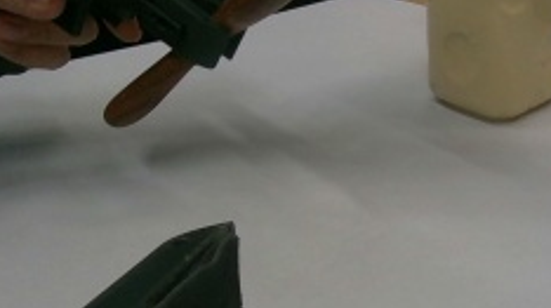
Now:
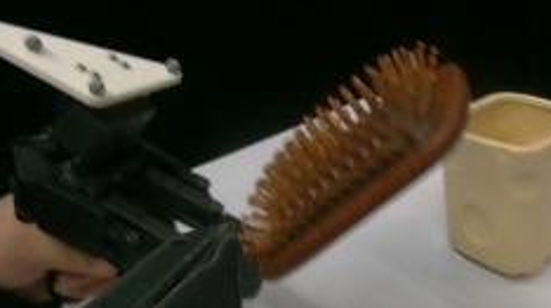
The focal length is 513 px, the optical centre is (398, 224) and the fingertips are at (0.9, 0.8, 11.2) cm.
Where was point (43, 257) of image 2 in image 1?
out of view
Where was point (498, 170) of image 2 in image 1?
out of view
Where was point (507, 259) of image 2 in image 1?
[489, 97]
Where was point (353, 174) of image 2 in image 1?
out of view
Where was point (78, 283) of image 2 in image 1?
[13, 34]
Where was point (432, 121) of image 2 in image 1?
out of view
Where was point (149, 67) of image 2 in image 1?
out of view
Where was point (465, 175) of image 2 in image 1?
out of view
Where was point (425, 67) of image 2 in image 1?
out of view
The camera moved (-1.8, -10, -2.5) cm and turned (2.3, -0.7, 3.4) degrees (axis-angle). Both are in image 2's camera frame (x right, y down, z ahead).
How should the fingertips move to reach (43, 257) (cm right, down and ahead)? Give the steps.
In image 1: out of view, so can't triangulate
Depth ≈ 27.2 cm
Right of the camera ≈ -19.0 cm
Down from the camera ≈ 1.8 cm
From the fingertips = (right, down, depth) - fingertips = (-19.0, 1.8, 27.2) - (0.9, 0.8, 11.2) = (-19.9, 1.0, 16.0) cm
Between the fingers? no
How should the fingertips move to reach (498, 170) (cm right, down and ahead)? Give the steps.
In image 1: out of view, so can't triangulate
Depth ≈ 32.9 cm
Right of the camera = (x - centre x) · depth / focal length = (498 - 398) · 32.9 / 513 = 6.4 cm
Down from the camera = (y - centre y) · depth / focal length = (170 - 224) · 32.9 / 513 = -3.5 cm
From the fingertips = (right, down, depth) - fingertips = (6.4, -3.5, 32.9) - (0.9, 0.8, 11.2) = (5.5, -4.3, 21.7) cm
Between the fingers? no
